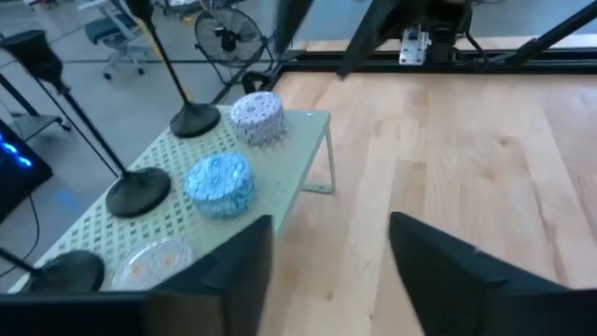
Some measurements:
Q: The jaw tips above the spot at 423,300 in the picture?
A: yes
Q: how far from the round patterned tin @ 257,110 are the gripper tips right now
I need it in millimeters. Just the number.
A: 246
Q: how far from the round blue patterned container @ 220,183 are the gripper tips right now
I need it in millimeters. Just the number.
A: 173
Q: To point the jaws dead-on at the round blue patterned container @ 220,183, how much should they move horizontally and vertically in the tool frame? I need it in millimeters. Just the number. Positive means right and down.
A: -81, 44
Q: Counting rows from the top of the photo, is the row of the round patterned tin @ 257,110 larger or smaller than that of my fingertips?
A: smaller
